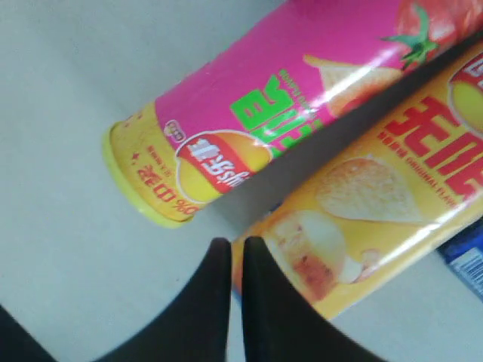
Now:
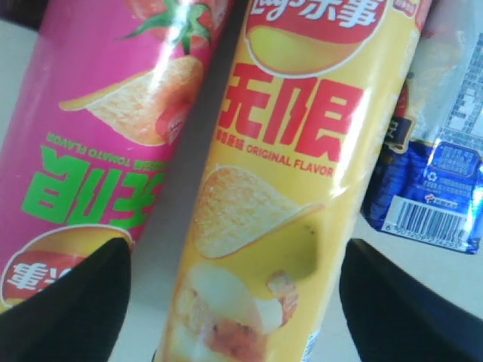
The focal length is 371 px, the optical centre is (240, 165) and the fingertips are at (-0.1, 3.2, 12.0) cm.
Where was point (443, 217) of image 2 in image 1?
out of view
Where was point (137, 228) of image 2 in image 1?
[275, 161]
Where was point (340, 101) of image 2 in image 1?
out of view
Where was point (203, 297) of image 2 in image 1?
[306, 234]
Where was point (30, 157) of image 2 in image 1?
[258, 76]
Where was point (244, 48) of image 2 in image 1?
[443, 90]
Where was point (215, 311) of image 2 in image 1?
[311, 248]
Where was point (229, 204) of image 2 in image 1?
[367, 187]
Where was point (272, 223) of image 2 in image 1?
[394, 217]
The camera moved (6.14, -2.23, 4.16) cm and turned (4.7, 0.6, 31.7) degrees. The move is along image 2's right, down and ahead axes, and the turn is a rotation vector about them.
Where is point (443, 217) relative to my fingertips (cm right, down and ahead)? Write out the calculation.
In image 1: out of view, so can't triangulate
Estimated depth ≈ 14.1 cm
Right of the camera = (x − centre x) × depth ÷ focal length = (443 − 240) × 14.1 ÷ 371 = 7.7 cm
Down from the camera = (y − centre y) × depth ÷ focal length = (217 − 165) × 14.1 ÷ 371 = 2.0 cm
Offset = (right, down, depth) − fingertips = (7.7, 2.0, 14.1) − (-0.1, 3.2, 12.0) = (7.8, -1.2, 2.1) cm
Between the fingers? no
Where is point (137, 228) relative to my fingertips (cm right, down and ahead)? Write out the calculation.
In image 1: (275, 161)
Lens distortion: small
With the camera's turn undone = (275, 161) rotated by (-4.7, -0.6, -31.7) degrees = (272, 173)
Shift in x = 272 − 137 = 135 px
Pixels from centre = 272 − 240 = 32 px
Depth = (focal length × move right − pixels from centre × move ahead) ÷ shift = (371 × 6.14 − 32 × 4.16) ÷ 135 = (2277.94 − 133.12) ÷ 135 = 2144.82 ÷ 135 = 15.9 cm
Right of the camera = (x − centre x) × depth ÷ focal length = (137 − 240) × 15.9 ÷ 371 = -4.4 cm
Down from the camera = (y − centre y) × depth ÷ focal length = (228 − 165) × 15.9 ÷ 371 = 2.7 cm
Offset = (right, down, depth) − fingertips = (-4.4, 2.7, 15.9) − (-0.1, 3.2, 12.0) = (-4.3, -0.5, 3.9) cm
Between the fingers? no
